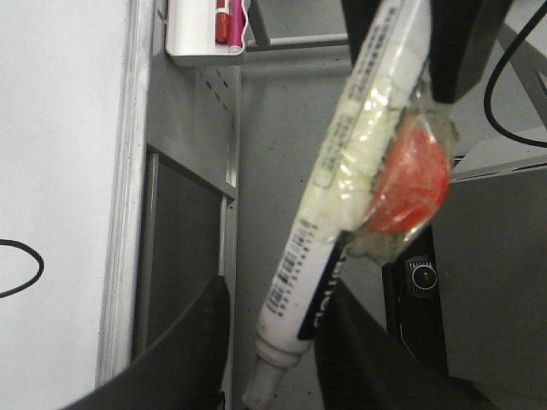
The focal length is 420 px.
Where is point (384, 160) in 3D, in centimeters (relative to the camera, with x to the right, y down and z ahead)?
(2.4, -0.6, 9.3)

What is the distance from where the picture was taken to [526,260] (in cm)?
58.5

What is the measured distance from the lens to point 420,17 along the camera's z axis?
3.49 inches

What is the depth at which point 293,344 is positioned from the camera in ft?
0.323

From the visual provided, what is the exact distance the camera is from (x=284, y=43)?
1.102 metres

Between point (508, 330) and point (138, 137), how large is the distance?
1.993 feet

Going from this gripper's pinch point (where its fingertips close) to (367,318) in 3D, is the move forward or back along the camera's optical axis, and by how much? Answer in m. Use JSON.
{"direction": "back", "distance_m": 0.025}

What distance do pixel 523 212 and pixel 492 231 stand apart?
76mm

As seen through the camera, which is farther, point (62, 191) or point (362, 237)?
point (62, 191)

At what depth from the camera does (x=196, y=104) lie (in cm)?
53.3

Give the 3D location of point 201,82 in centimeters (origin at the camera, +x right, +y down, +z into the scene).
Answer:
(-9.6, -14.0, 56.0)

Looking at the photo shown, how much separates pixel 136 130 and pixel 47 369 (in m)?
0.151

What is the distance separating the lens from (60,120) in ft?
0.827

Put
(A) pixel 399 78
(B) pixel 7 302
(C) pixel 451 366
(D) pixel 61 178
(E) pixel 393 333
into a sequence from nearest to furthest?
(A) pixel 399 78 < (B) pixel 7 302 < (D) pixel 61 178 < (C) pixel 451 366 < (E) pixel 393 333

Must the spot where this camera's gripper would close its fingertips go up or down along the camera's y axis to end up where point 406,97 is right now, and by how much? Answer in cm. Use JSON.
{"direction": "up", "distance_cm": 5.3}

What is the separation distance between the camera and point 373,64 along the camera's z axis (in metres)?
0.092

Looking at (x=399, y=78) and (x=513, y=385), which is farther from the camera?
(x=513, y=385)

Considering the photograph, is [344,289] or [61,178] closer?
[344,289]

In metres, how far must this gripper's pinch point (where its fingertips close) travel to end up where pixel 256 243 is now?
0.995

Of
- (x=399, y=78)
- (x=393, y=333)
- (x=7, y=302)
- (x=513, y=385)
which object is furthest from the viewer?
(x=393, y=333)

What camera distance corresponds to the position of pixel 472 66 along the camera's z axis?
99 millimetres

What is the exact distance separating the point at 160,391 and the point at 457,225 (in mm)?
774

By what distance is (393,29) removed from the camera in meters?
0.090

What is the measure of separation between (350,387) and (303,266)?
0.093ft

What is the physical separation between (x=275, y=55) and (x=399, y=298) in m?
0.730

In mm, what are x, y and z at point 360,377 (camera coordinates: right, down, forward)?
(14, 32, 71)

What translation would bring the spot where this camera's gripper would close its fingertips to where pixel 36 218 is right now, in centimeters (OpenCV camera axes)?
(-13.2, -1.6, 12.2)
